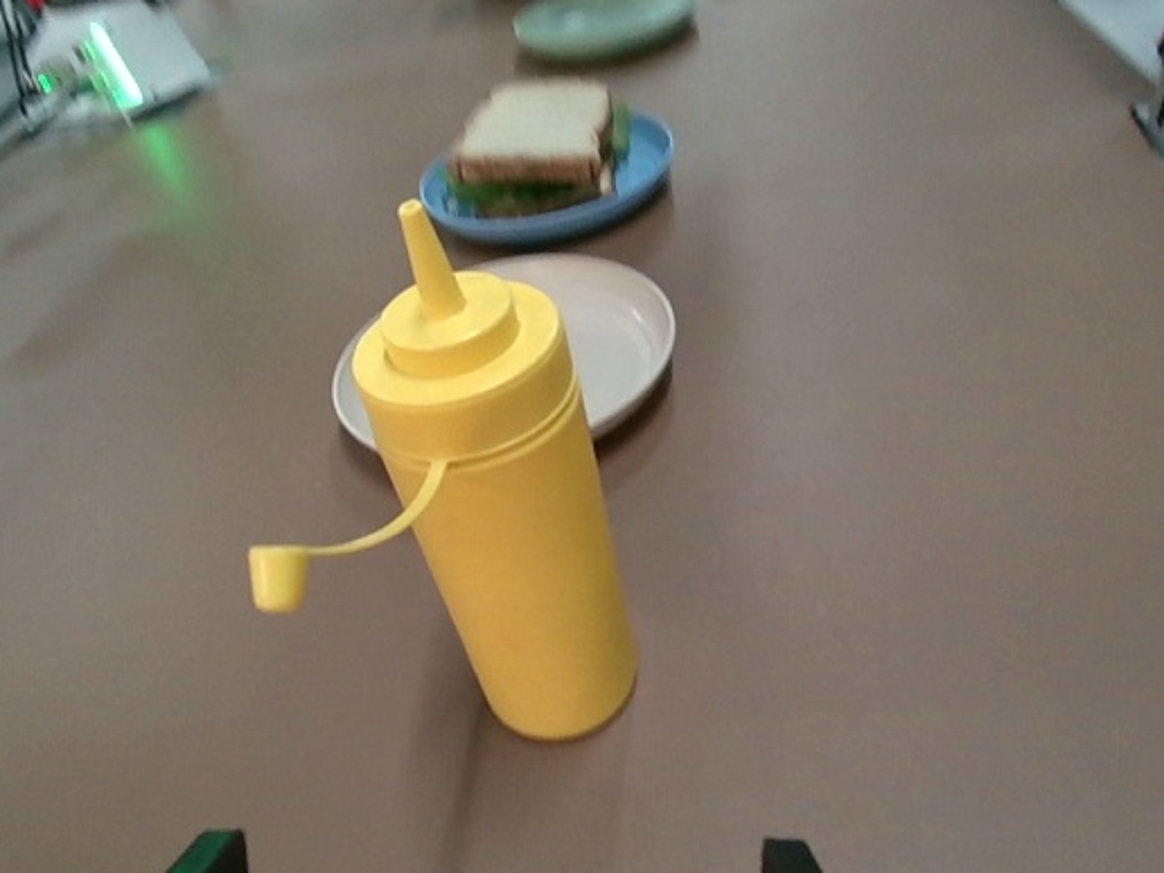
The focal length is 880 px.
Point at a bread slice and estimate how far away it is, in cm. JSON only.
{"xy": [542, 129], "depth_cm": 64.2}
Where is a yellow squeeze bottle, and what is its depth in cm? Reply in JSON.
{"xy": [465, 377], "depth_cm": 22.6}
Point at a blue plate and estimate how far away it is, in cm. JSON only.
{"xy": [641, 172], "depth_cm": 65.2}
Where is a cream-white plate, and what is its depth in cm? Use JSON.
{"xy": [616, 310], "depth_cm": 52.7}
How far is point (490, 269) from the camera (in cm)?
57.0
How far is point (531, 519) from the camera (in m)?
0.26
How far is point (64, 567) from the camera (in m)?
0.46
